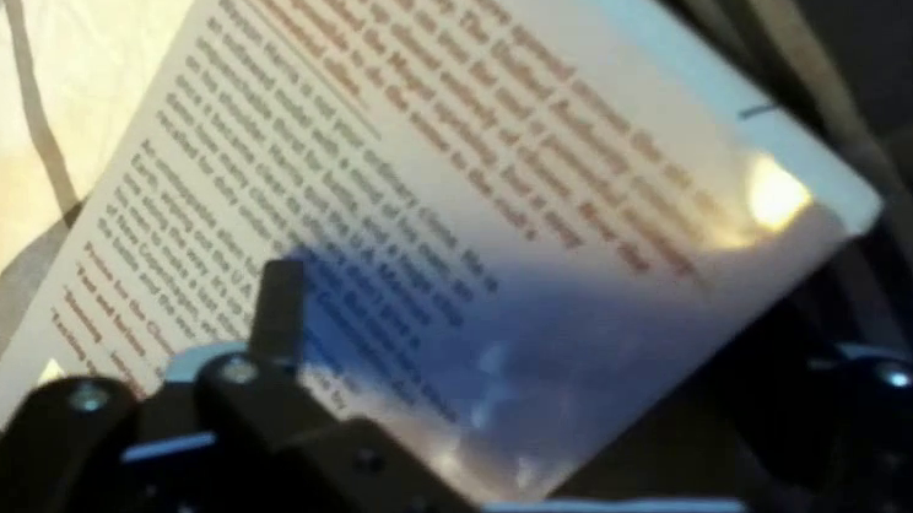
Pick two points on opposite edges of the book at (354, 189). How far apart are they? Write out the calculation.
Real size: about 10.2 cm
Edge pixels: (153, 82), (693, 369)
Size in pixels = sqrt((693 - 153)^2 + (369 - 82)^2) = 612 px
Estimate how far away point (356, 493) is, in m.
0.088
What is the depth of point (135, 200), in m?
0.176
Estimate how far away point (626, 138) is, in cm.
12.0
